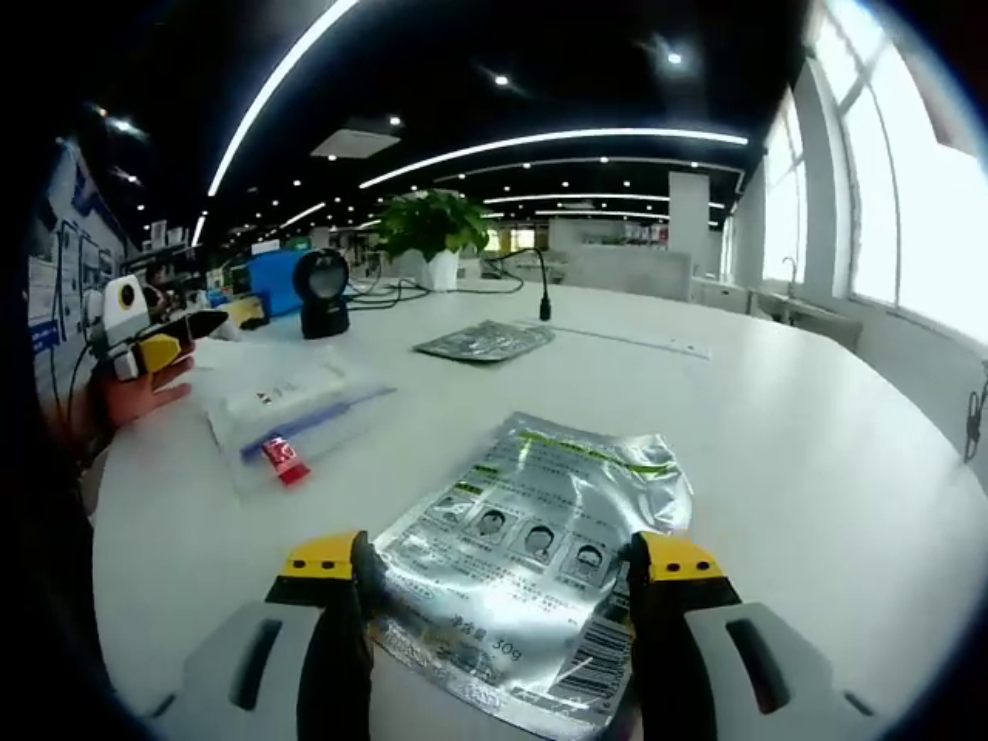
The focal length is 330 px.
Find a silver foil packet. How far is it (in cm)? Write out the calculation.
Location: (488, 340)
Edges: (428, 341), (548, 341)
Apparent size = 548 − 428 = 120 px
Real size ≈ 14.7 cm
Depth = focal length × real size ÷ apparent size = 330 × 14.7 ÷ 120 = 40.4 cm
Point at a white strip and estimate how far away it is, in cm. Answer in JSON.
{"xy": [581, 131], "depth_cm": 312.6}
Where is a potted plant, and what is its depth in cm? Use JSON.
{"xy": [426, 224], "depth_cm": 81.0}
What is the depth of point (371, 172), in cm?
430.9
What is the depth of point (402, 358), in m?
0.338
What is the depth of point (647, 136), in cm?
319.8
